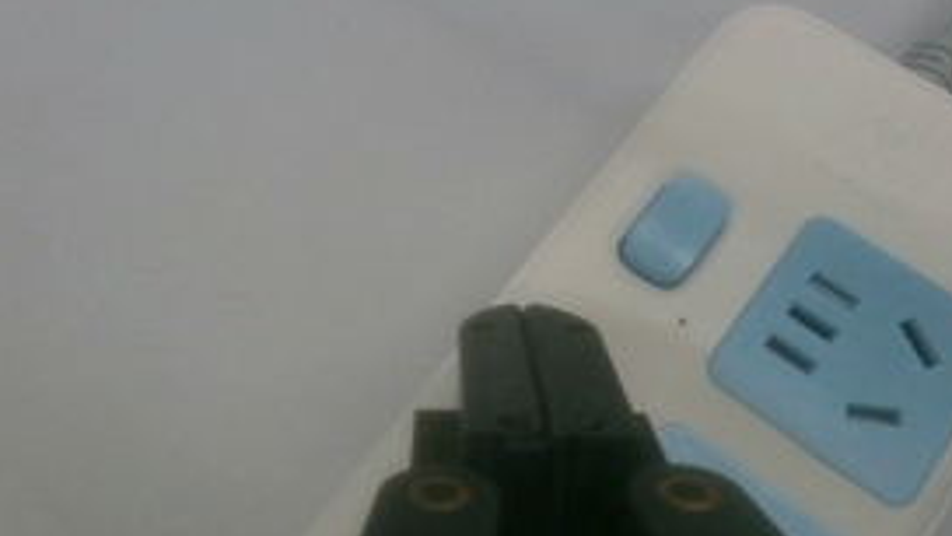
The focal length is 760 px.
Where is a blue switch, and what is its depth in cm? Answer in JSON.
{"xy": [673, 232], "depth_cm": 12.0}
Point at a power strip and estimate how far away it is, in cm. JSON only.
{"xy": [873, 162], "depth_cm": 12.4}
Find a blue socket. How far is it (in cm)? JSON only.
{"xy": [855, 359], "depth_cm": 11.4}
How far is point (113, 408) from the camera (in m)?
0.15
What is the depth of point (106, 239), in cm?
15.8
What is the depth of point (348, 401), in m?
0.15
